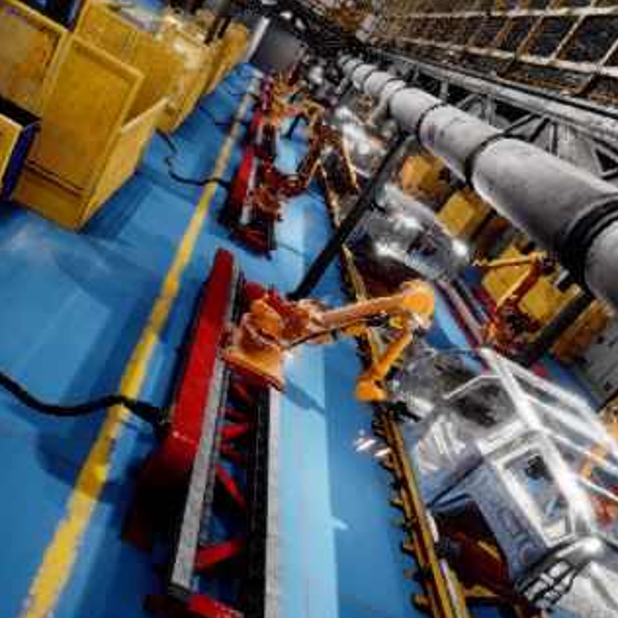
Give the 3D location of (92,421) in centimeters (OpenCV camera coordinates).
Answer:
(-193, 100, 530)

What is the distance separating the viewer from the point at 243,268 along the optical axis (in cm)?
1051

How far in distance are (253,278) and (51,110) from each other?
166 inches

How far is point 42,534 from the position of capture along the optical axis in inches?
161

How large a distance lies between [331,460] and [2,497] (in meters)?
3.83

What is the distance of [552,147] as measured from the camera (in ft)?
17.6

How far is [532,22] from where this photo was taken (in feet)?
104

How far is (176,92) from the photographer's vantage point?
14.9m

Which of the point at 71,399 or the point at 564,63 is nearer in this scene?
the point at 71,399

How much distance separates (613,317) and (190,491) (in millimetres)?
15570

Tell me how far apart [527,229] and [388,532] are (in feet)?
12.4

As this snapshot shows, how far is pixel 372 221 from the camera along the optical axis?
1277cm

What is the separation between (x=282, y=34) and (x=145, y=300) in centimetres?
4468

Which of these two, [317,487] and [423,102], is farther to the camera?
[423,102]

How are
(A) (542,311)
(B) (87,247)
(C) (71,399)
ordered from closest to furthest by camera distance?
(C) (71,399) < (B) (87,247) < (A) (542,311)

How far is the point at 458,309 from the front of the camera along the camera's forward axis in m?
15.6

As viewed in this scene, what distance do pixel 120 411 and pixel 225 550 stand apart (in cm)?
167

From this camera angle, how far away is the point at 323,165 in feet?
68.6

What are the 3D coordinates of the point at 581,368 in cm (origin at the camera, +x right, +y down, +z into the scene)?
(694, 158, 1767)

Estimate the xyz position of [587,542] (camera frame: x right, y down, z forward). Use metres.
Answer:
(1.93, 1.67, 4.79)

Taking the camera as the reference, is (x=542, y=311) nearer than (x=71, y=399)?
No

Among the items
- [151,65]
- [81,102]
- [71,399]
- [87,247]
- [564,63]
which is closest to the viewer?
[71,399]

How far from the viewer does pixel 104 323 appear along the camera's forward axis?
668 centimetres
